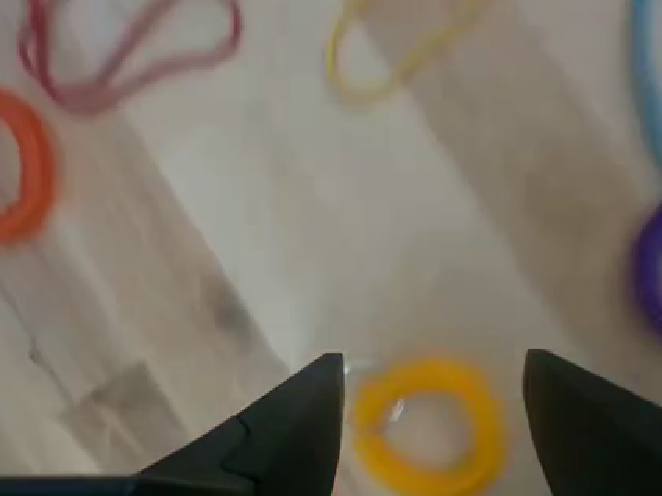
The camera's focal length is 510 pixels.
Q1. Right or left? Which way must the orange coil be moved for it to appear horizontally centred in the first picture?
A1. Right.

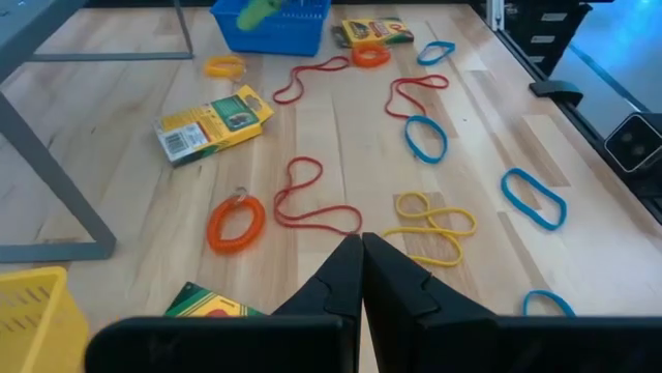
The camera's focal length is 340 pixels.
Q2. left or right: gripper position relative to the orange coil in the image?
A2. Right.

